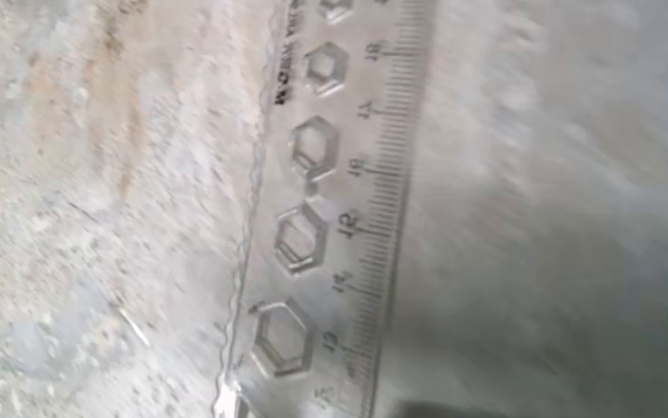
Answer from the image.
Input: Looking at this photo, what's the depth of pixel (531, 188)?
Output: 9.9cm
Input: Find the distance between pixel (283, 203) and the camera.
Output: 11.5cm
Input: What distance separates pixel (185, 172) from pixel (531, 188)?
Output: 6.8cm
